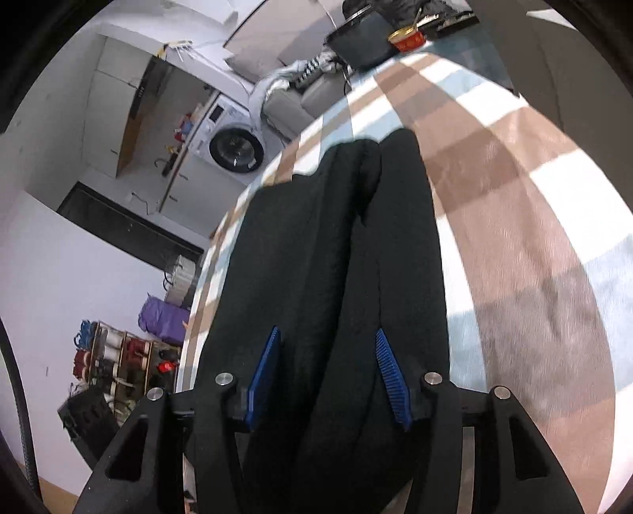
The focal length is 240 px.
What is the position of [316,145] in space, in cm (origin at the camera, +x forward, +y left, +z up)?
(34.1, 1.6, 19.9)

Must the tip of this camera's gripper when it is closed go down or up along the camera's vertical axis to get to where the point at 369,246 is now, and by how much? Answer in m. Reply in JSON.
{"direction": "up", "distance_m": 0.055}

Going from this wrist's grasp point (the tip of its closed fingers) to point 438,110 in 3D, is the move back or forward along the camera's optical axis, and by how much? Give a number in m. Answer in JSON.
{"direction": "forward", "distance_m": 0.040}

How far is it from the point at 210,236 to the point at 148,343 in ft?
6.412

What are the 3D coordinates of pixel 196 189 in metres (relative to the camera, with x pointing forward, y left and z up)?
(2.277, 1.433, 0.923)

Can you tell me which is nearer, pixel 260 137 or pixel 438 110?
pixel 438 110

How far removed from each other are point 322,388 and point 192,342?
43.1cm

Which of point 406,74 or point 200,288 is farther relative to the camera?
point 200,288

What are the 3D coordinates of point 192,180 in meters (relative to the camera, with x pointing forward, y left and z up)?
(2.167, 1.433, 0.989)

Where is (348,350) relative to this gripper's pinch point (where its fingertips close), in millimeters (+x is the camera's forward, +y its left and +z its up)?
(4, -11, -7)

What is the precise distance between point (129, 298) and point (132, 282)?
14.7 centimetres

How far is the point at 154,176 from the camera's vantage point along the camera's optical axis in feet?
7.796

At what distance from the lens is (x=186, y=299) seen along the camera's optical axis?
1.577 m

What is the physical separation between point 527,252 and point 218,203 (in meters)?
2.856

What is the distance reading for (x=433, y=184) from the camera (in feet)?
0.490

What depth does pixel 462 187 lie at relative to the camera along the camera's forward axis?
13.0 cm

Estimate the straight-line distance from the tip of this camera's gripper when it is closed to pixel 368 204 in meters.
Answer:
0.109

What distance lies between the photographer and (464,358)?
9.6 cm

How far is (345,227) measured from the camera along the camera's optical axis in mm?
169

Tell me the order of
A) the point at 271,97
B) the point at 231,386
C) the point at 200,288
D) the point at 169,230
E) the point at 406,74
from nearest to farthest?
the point at 231,386
the point at 406,74
the point at 200,288
the point at 271,97
the point at 169,230

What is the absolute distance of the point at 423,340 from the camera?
112 mm

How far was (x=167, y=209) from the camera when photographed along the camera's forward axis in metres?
2.546

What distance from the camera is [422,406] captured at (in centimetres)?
6.4

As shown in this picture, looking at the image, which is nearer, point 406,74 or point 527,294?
point 527,294

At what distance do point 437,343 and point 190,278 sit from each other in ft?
5.779

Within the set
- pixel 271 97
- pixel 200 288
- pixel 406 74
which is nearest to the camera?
pixel 406 74

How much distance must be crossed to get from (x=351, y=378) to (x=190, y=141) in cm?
236.2
